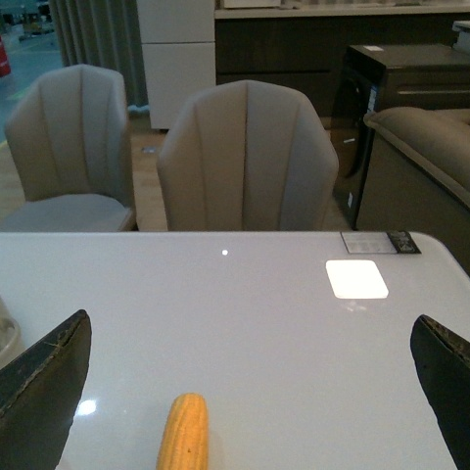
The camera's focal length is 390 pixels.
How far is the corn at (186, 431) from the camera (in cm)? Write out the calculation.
True span ~ 4.4 cm
Edge pixels: (164, 430), (208, 432)
Span in pixels = sqrt((208 - 164)**2 + (432 - 430)**2) = 44 px
Depth = focal length * true span / span in pixels = 390 * 4.4 / 44 = 39.0 cm
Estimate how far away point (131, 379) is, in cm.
49.7
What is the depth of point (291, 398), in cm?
47.5
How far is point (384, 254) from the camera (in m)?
0.733
